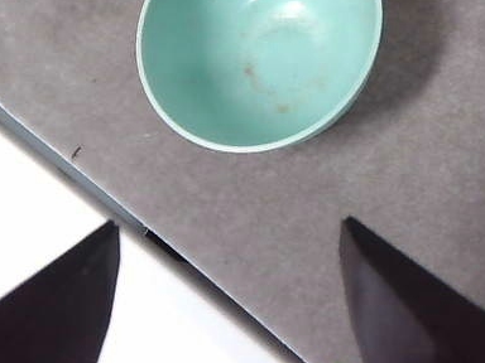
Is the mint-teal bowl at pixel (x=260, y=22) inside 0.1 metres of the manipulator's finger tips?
no
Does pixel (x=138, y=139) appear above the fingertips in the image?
yes
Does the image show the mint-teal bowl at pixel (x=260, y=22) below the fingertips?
no
